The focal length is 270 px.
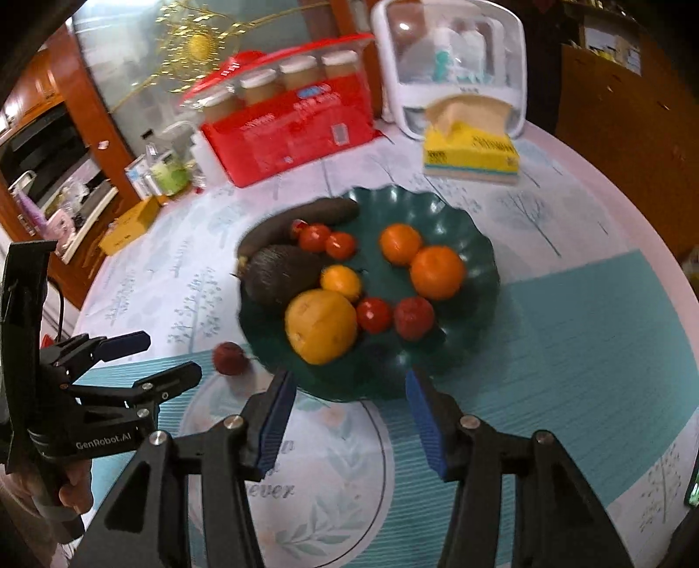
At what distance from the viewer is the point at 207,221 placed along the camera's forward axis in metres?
0.401

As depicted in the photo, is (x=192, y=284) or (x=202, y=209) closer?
(x=192, y=284)

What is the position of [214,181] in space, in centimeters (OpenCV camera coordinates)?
(-29.4, -25.8, 48.2)

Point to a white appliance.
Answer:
(450, 57)

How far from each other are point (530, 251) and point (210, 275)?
382 mm

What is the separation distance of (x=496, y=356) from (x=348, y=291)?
0.132m

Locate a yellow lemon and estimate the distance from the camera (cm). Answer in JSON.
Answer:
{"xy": [321, 326], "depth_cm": 17.7}

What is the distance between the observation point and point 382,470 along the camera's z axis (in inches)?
6.29

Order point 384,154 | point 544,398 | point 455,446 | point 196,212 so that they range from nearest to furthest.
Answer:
1. point 455,446
2. point 544,398
3. point 384,154
4. point 196,212

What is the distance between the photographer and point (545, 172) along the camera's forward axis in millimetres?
306

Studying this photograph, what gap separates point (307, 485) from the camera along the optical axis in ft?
0.530

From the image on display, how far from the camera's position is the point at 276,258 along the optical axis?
21.5cm

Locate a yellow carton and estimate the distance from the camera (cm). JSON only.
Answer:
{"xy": [129, 225], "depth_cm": 44.1}

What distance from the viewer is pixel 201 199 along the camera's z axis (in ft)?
1.528

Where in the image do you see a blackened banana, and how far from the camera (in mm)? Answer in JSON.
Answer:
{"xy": [302, 216], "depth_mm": 268}

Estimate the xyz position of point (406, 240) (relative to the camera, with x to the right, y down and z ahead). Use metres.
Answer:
(0.049, -0.052, 0.224)

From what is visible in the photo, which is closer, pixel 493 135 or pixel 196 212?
pixel 493 135

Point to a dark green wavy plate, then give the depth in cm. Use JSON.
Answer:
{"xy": [475, 244], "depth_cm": 22.2}

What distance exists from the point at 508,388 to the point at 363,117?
0.453 metres

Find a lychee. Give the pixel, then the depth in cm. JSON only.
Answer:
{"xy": [413, 316], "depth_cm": 19.0}

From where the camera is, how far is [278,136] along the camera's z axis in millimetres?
367

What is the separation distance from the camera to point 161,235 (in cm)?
43.2

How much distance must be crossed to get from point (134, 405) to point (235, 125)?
0.402 metres
